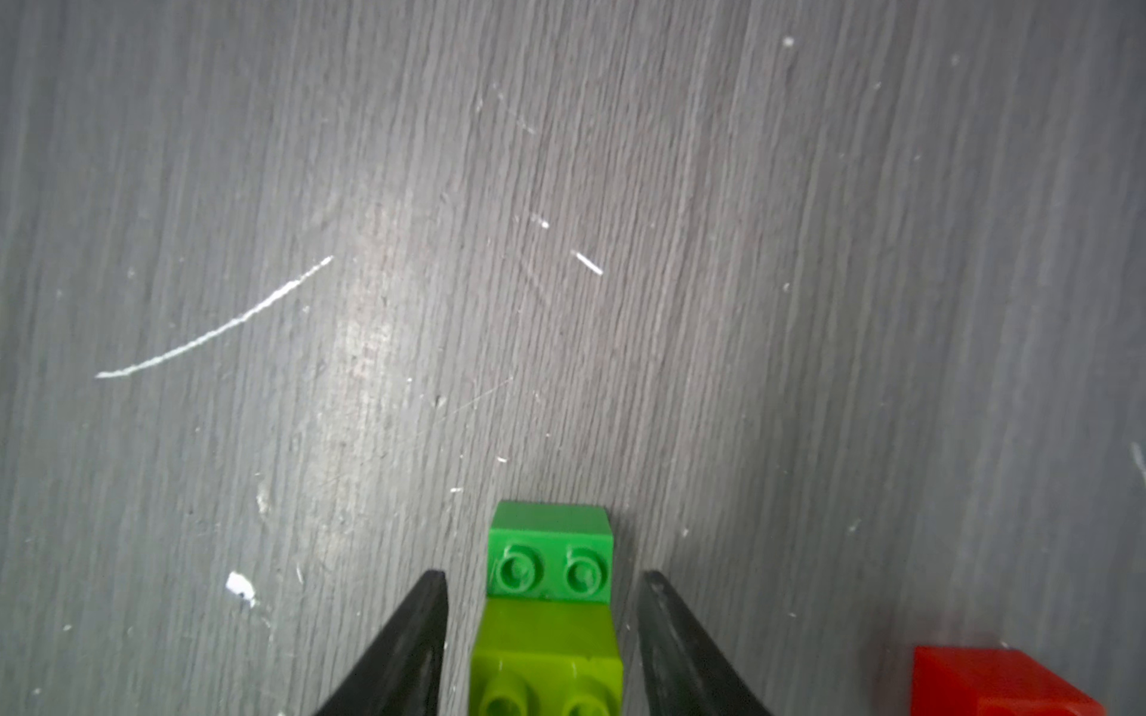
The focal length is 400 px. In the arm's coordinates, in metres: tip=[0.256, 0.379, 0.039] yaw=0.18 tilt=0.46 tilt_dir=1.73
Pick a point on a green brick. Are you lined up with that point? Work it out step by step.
Green brick: at (549, 551)
Where the gripper would land: (556, 584)
Gap right in the picture ≈ -0.002 m
Gap up in the picture ≈ 0.006 m
Picture right, in the arm's axes = (cos(yaw), sin(yaw)) = (cos(0.18), sin(0.18)) = (0.984, 0.179)
Picture up, in the arm's axes = (-sin(yaw), cos(yaw)) = (-0.179, 0.984)
Move = gap right × picture right + gap up × picture up = -0.002 × (0.984, 0.179) + 0.006 × (-0.179, 0.984) = (-0.003, 0.006) m
New position = tip + move = (0.256, 0.379) + (-0.003, 0.006) = (0.253, 0.385) m
Length of the move = √((-0.003)² + 0.006²) = 0.007 m
Lined up (within 0.02 m)? 0.007 < 0.02, so yes
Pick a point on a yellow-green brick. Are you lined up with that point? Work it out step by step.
Yellow-green brick: at (545, 657)
Where the gripper would land: (556, 584)
Gap right in the picture ≈ -0.002 m
Gap up in the picture ≈ -0.007 m
Picture right, in the arm's axes = (cos(yaw), sin(yaw)) = (cos(0.18), sin(0.18)) = (0.984, 0.179)
Picture up, in the arm's axes = (-sin(yaw), cos(yaw)) = (-0.179, 0.984)
Move = gap right × picture right + gap up × picture up = -0.002 × (0.984, 0.179) + (-0.007) × (-0.179, 0.984) = (-0.001, -0.007) m
New position = tip + move = (0.256, 0.379) + (-0.001, -0.007) = (0.255, 0.372) m
Length of the move = √((-0.001)² + (-0.007)²) = 0.007 m
Lined up (within 0.02 m)? 0.007 < 0.02, so yes
